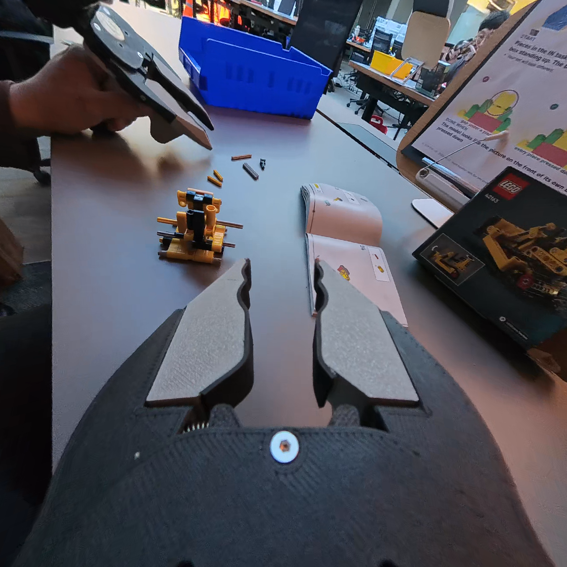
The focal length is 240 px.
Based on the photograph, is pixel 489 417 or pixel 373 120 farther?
pixel 373 120

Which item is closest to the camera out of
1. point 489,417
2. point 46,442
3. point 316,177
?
point 46,442

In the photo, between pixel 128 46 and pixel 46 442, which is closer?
pixel 46 442

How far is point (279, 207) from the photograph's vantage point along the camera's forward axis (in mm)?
322

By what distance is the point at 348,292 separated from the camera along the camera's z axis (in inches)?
4.13

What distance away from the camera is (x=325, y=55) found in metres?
1.288

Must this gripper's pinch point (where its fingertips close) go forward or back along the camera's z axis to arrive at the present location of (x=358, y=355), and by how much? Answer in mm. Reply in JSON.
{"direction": "back", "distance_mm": 78}

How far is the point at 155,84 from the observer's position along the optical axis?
0.284 meters

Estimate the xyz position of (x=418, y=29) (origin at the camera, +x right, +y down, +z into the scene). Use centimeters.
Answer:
(89.4, -169.1, 158.2)

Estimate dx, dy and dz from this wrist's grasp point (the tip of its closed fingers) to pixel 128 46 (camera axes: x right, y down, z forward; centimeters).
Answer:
(-17.0, -24.6, 10.8)

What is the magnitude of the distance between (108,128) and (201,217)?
27.9 centimetres

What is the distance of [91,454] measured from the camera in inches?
2.04

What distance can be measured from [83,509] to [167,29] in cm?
142.5

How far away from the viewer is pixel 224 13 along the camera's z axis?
3.876m

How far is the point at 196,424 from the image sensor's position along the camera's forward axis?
64 millimetres

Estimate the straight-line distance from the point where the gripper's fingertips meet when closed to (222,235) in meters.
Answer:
0.086

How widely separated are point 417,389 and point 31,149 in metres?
0.464

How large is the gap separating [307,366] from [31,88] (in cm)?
41.6

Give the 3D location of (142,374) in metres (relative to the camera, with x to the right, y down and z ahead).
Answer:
(-0.041, 0.026, 0.068)

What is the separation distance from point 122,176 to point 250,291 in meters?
0.217

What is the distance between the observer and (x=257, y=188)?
33.8cm

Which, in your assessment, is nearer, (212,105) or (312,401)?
(312,401)

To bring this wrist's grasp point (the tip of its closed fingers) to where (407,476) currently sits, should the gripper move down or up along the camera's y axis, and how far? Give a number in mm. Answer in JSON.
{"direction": "down", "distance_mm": 51}

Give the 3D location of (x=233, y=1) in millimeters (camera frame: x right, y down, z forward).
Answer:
(-699, -3919, 3304)

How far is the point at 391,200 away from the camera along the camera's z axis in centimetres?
42.3

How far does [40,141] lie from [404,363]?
1.982m

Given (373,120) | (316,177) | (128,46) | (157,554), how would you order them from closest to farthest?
(157,554), (128,46), (316,177), (373,120)
